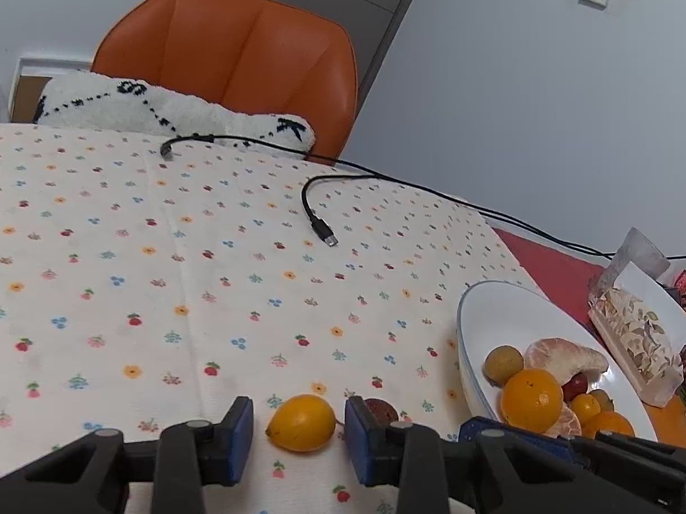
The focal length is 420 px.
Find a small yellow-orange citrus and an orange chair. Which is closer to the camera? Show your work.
Small yellow-orange citrus: pixel (300, 422), depth: about 16.5 cm
Orange chair: pixel (238, 62), depth: about 67.8 cm
Compare the depths: 16.5 < 67.8
Closer to the camera: small yellow-orange citrus
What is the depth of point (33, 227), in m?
0.211
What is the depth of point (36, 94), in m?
1.094
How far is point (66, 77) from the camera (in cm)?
55.1
